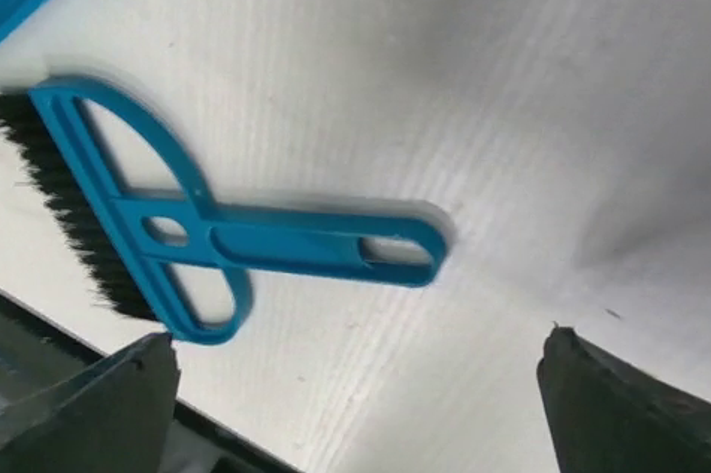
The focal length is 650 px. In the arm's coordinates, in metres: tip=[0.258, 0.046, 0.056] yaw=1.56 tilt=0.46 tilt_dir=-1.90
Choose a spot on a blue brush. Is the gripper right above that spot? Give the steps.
Blue brush: at (268, 239)
Going straight down, the gripper lands at: (408, 246)
Gap right in the image ≈ -0.048 m
Gap up in the image ≈ -0.017 m
Image right, in the arm's axes = (cos(yaw), sin(yaw)) = (cos(1.56), sin(1.56)) = (0.011, 1.000)
Image up, in the arm's axes = (-sin(yaw), cos(yaw)) = (-1.000, 0.011)
Move = gap right * image right + gap up * image up = -0.048 * (0.011, 1.000) + (-0.017) * (-1.000, 0.011) = (0.016, -0.048) m
New position = tip + move = (0.258, 0.046) + (0.016, -0.048) = (0.274, -0.002) m
Distance to move = sqrt(0.016^2 + (-0.048)^2) = 0.051 m
Lined up (within 0.02 m)? 0.051 >= 0.02, so no
